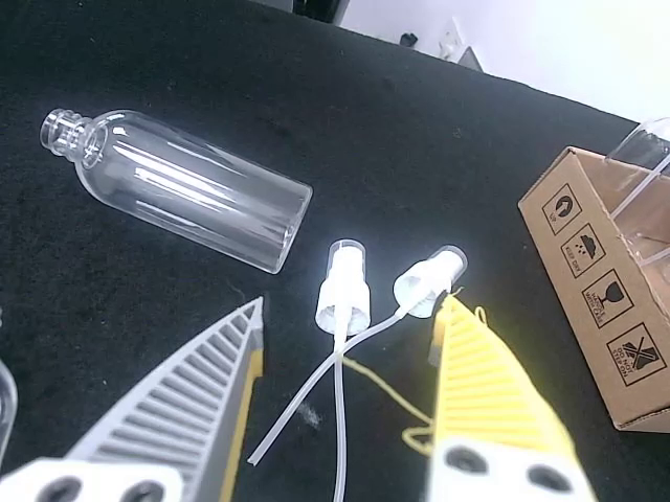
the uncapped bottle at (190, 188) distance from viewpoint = 205 mm
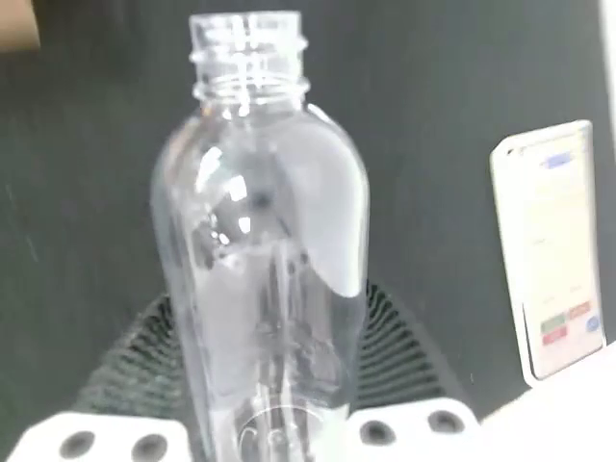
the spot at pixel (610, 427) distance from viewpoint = 312 mm
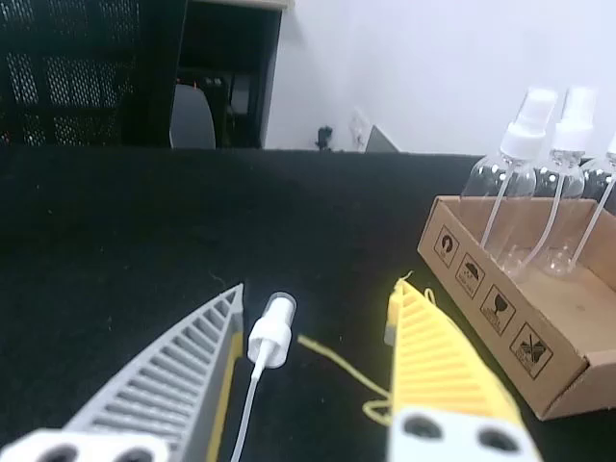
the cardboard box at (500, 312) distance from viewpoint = 271 mm
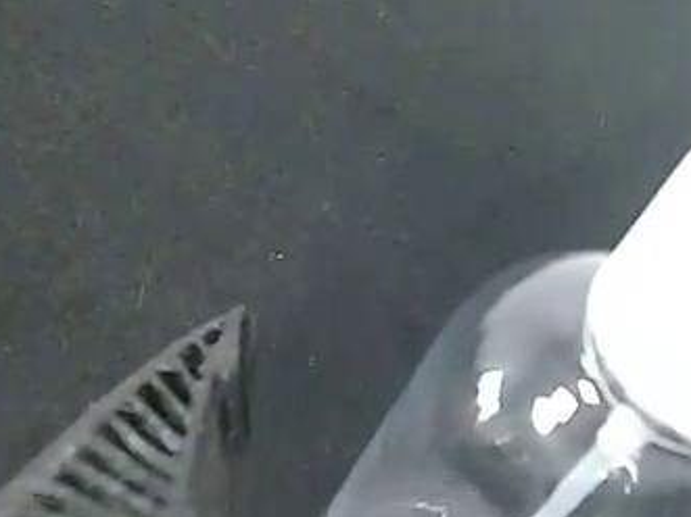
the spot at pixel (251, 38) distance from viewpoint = 232 mm
